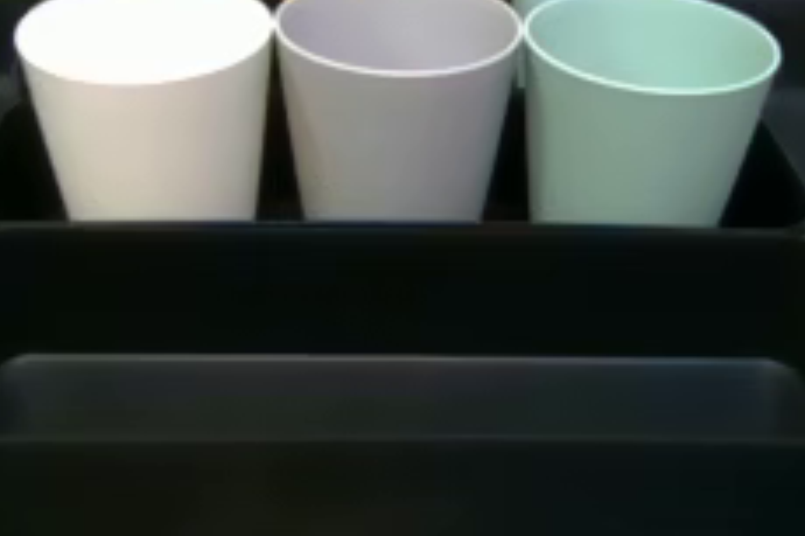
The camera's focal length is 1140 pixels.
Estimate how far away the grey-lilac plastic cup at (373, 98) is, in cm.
37.7
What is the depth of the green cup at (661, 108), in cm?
37.4
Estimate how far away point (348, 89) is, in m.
0.356
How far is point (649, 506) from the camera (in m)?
0.297
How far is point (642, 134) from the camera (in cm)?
36.6
